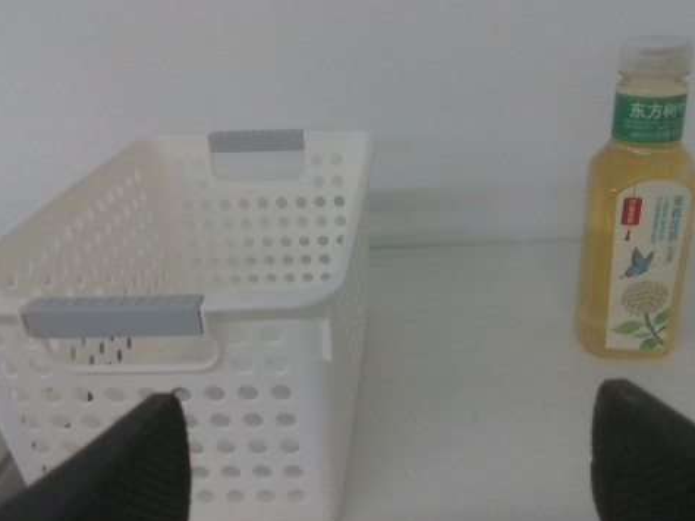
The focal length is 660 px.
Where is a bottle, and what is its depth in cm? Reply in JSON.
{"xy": [641, 191], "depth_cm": 40.1}
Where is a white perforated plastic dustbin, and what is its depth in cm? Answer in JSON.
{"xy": [172, 283], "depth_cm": 52.7}
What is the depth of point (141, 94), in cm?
57.4
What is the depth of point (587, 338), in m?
0.463
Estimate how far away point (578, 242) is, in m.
0.628
